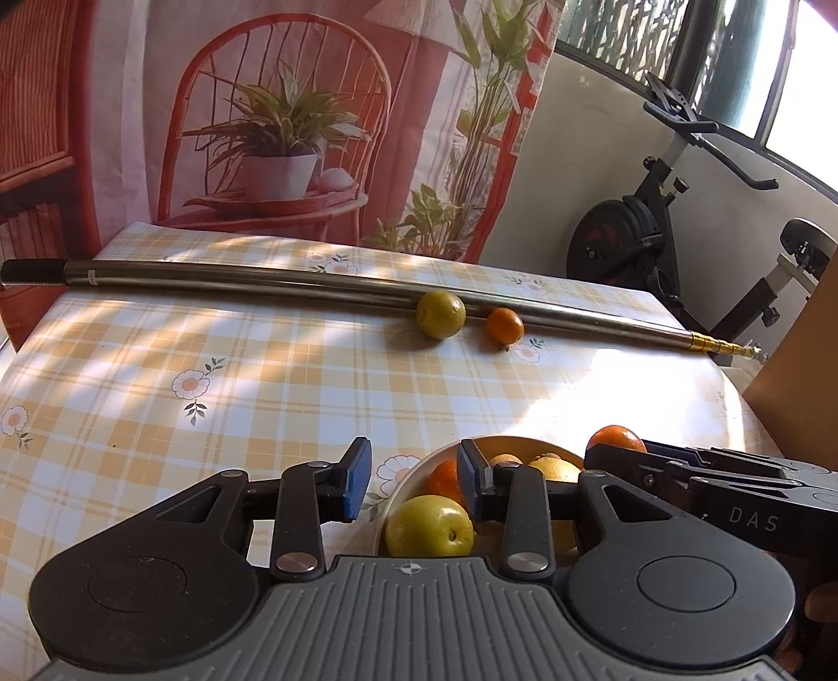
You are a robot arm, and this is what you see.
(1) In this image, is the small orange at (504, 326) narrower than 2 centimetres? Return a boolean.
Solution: false
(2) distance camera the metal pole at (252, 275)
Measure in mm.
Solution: I'd say 357 millimetres.
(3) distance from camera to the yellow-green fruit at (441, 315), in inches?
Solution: About 14.3 inches from the camera.
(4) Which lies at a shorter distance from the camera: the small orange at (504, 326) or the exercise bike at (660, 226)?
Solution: It looks like the small orange is nearer.
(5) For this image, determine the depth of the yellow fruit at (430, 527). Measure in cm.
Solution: Around 18.5 centimetres.
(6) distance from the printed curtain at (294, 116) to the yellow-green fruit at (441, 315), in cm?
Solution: Somewhere around 45.6 centimetres.
